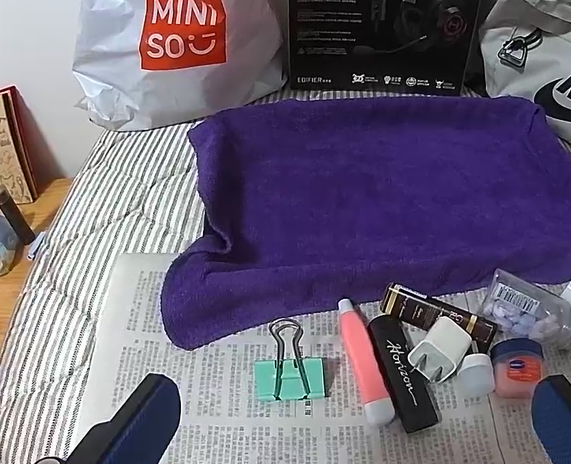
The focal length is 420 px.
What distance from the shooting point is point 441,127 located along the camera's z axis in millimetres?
402

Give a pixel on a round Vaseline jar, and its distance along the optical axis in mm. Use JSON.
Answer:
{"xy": [515, 361], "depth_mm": 221}

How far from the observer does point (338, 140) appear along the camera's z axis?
1.321ft

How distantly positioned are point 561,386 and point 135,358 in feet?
0.84

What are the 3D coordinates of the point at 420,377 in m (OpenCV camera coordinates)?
(0.080, 0.088, 0.233)

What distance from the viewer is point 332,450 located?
0.712 ft

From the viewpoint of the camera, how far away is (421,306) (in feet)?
0.85

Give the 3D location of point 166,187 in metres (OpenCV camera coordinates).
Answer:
(-0.113, -0.042, 0.387)

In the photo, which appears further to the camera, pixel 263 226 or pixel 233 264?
pixel 263 226

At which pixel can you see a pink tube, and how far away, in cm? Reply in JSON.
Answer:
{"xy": [361, 361], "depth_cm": 24.4}

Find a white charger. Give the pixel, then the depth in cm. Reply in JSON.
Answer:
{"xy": [438, 347], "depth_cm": 22.3}

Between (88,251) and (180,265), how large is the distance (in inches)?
5.05

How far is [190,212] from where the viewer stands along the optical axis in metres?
0.36

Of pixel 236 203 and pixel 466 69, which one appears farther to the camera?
pixel 466 69

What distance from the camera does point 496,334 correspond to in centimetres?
25.5

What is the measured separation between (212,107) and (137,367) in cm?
28.7

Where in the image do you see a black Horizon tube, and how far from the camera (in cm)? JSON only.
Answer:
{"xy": [406, 382], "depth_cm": 23.2}

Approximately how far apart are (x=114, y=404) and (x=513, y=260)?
0.29 m

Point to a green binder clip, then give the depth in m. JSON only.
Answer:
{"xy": [290, 377], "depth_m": 0.241}

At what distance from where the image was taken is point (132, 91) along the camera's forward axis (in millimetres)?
409

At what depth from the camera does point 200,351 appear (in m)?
0.27

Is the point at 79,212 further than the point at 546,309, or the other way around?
the point at 79,212

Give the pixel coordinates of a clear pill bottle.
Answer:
(536, 312)
